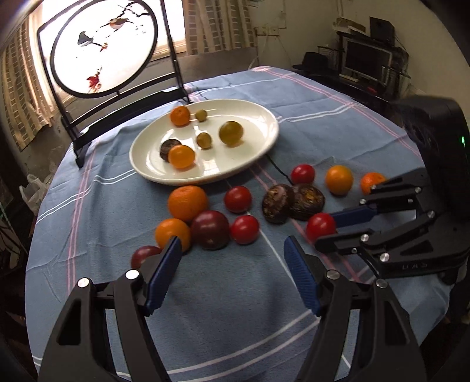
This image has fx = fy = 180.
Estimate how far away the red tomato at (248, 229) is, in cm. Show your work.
Real span ≈ 2.9 cm
Edge pixels: (230, 231), (259, 228)
Span in pixels = sqrt((259 - 230)^2 + (231 - 228)^2) = 29 px
Depth = focal length * real span / span in pixels = 180 * 2.9 / 29 = 18.0 cm
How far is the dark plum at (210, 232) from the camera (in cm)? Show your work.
Real span ≈ 3.9 cm
Edge pixels: (207, 210), (213, 250)
Span in pixels = sqrt((213 - 207)^2 + (250 - 210)^2) = 40 px
Depth = focal length * real span / span in pixels = 180 * 3.9 / 40 = 17.6 cm
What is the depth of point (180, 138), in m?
0.32
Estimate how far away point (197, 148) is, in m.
0.29
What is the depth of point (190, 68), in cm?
93.5
